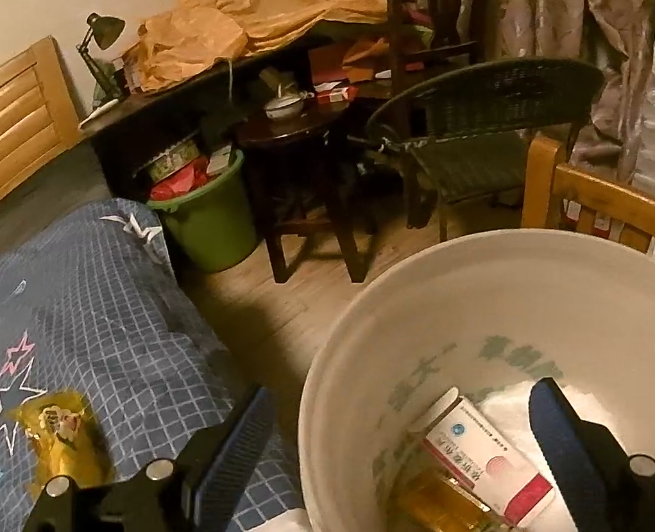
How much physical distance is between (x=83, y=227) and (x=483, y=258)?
0.622 metres

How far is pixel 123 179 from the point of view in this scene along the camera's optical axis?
3.634 ft

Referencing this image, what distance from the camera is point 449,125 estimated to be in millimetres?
629

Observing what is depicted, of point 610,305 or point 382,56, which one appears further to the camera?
point 382,56

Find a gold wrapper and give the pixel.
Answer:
(63, 440)

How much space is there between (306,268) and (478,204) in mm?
613

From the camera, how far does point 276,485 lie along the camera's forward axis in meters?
0.193

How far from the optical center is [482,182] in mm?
813

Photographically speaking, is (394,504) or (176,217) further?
(176,217)

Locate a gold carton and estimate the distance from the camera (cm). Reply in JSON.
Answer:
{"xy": [451, 509], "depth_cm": 26.4}

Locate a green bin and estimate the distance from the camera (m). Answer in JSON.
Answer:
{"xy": [210, 221], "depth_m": 1.167}

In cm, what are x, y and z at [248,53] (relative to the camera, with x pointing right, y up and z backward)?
(-27.6, 66.7, -110.4)

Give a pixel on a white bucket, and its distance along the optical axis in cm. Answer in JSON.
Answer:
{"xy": [374, 327], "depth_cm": 23.0}

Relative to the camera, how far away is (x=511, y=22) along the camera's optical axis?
83.7 cm

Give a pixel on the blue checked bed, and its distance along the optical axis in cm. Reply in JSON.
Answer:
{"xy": [96, 327], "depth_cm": 32.9}

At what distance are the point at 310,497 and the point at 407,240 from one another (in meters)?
1.105

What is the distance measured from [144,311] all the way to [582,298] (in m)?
0.381

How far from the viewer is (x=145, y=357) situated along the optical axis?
291 mm

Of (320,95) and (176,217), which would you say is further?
(176,217)

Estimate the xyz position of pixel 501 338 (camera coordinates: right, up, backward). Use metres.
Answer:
(0.139, -0.059, -0.291)

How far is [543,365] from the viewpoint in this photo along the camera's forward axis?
0.294 m

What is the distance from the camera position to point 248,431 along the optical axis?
0.095 meters
